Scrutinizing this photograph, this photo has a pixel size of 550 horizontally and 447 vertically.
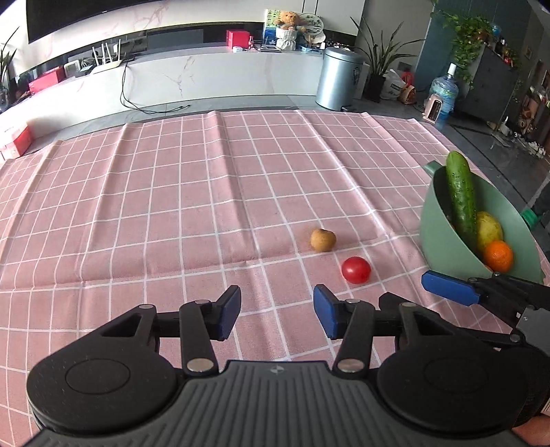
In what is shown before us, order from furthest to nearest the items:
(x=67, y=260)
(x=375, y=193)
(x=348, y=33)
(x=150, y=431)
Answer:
(x=348, y=33), (x=375, y=193), (x=67, y=260), (x=150, y=431)

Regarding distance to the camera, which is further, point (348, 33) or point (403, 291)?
point (348, 33)

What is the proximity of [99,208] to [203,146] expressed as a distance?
185 millimetres

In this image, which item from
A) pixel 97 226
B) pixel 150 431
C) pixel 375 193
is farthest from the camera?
pixel 375 193

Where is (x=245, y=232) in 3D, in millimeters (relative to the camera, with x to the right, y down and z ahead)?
(-33, 3, 272)

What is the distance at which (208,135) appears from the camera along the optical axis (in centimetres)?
39.5

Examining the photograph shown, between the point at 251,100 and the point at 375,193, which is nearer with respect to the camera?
the point at 375,193

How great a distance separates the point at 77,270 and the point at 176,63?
4.821 feet

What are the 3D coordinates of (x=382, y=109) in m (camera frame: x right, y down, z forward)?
(0.814, -0.922, 1.695)

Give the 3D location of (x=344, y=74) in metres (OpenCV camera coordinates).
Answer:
(0.416, -0.947, 1.316)

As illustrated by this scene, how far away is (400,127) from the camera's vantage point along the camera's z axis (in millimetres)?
527

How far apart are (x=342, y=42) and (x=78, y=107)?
76.56 inches

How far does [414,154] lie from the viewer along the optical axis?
0.45m

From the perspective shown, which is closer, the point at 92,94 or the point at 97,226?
the point at 97,226

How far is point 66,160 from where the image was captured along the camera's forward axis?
1.083 feet

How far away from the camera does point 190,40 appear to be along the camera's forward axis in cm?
132.0

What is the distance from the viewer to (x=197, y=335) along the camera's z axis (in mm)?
75

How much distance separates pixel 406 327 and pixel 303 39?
1.93m

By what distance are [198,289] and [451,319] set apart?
0.27 metres

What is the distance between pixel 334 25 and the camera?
143.7 cm

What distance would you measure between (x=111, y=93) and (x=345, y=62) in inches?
56.19

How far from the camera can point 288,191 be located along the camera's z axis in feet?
1.07

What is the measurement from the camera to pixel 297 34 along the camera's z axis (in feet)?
4.53
